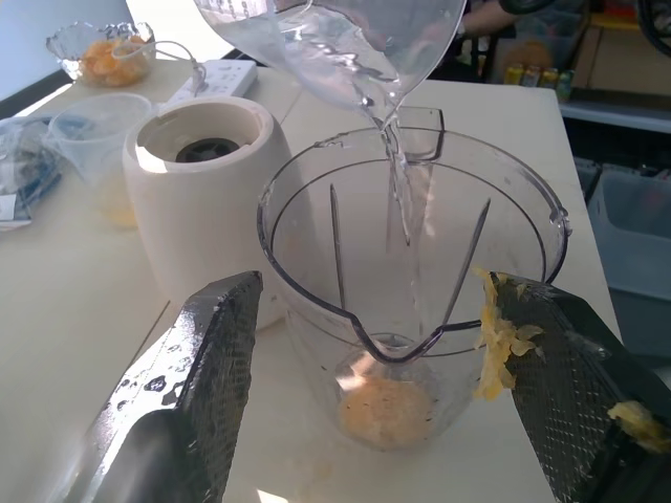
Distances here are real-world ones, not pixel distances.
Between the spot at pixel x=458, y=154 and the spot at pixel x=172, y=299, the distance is 23.7 cm.
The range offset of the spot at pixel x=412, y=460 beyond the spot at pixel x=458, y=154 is 5.6 cm.
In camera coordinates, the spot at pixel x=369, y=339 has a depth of 12.4 cm.
